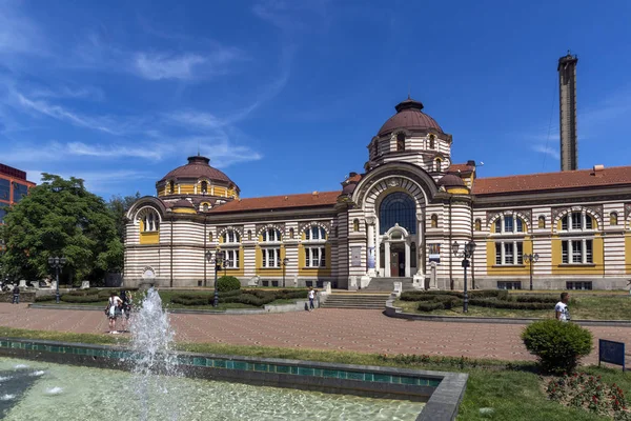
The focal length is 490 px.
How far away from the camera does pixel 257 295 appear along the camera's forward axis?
34.6 meters

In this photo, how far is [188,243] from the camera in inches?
2035

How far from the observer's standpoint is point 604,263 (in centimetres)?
3731

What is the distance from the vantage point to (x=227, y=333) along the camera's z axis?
21016mm

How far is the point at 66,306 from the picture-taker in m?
34.7

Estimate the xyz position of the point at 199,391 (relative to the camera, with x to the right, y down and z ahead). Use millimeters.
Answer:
(-2874, 4461, 12172)

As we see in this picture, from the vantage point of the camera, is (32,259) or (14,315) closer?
(14,315)

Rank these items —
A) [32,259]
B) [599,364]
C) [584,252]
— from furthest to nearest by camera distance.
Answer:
[32,259] → [584,252] → [599,364]

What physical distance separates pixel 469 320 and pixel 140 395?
17.9 meters

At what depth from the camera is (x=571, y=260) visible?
38.6 m

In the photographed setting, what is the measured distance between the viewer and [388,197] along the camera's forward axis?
42.6 metres

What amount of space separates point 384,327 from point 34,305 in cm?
2788

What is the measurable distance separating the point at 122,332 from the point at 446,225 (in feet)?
87.5

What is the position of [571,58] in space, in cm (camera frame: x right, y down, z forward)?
(3081, -1829, 5922)

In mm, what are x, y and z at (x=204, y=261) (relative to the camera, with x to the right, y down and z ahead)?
(-11934, 5486, 52938)

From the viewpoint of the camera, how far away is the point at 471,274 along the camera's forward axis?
136ft

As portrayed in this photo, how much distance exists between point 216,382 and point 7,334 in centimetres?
1221

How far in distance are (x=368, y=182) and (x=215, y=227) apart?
63.9 ft

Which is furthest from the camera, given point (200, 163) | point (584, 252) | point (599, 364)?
point (200, 163)

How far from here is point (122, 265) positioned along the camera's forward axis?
57406 millimetres

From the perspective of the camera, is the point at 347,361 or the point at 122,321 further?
the point at 122,321

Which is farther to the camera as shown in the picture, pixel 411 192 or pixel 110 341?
pixel 411 192

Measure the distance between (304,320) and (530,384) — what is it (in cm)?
1613
